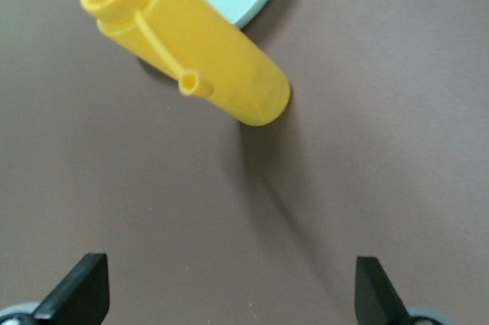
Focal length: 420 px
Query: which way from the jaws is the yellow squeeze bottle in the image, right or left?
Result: left
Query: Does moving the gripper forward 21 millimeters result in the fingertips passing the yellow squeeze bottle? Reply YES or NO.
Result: NO
